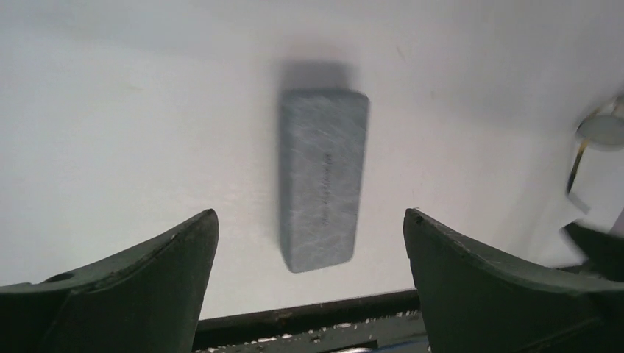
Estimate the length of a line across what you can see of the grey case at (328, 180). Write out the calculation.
True size ≈ 6.9 cm
Edges: (280, 180), (360, 181)
Size in the image = √((360 - 280)² + (181 - 180)²) = 80 px
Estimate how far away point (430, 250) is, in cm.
11.4
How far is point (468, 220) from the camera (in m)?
0.411
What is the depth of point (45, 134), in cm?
20.6
